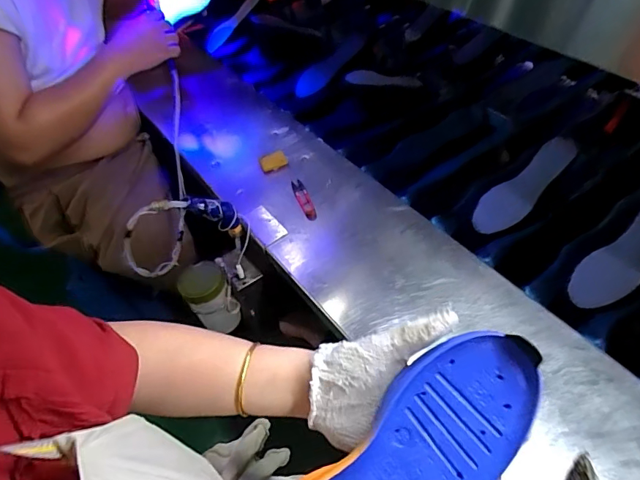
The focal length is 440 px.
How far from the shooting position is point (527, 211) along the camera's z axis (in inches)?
30.07

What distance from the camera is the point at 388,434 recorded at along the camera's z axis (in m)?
0.324

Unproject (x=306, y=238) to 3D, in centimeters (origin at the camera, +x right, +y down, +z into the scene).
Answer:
(-2.1, -0.3, 72.9)

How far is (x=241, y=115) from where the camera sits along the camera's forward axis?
100.2cm

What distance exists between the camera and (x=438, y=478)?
315 millimetres

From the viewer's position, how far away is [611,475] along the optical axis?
46.3 cm

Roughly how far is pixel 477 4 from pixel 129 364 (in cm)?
46.4

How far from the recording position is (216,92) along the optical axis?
1078 mm

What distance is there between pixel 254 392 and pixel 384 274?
33.2 cm

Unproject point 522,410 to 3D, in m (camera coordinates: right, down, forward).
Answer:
(0.144, 0.121, 0.308)

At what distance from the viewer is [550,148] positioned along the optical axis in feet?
2.509

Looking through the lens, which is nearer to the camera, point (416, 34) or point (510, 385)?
point (510, 385)

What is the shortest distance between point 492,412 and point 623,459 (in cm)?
28.7

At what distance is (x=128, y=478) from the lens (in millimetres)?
207

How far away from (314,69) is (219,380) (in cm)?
89.4

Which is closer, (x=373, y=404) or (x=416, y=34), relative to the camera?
(x=373, y=404)

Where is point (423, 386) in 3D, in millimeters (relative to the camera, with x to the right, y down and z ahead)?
(77, 108, 323)

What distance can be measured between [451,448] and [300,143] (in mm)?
676

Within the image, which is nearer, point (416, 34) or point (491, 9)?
point (491, 9)

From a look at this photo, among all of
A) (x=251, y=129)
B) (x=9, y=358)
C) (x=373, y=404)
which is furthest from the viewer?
(x=251, y=129)

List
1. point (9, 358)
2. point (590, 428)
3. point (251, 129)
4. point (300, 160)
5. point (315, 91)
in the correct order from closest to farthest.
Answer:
point (9, 358), point (590, 428), point (300, 160), point (251, 129), point (315, 91)

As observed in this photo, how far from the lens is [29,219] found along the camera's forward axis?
952mm

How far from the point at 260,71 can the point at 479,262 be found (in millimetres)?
786
